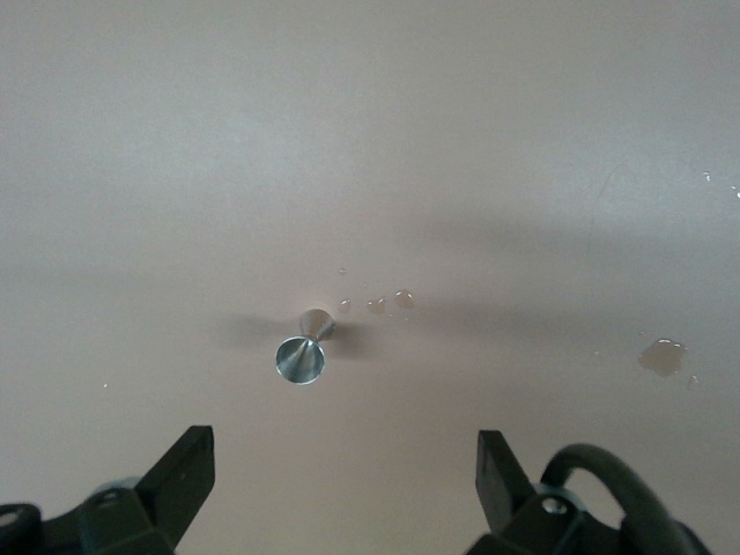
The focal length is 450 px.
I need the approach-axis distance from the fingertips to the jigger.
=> 270 millimeters
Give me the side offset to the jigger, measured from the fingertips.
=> left: 63 millimeters
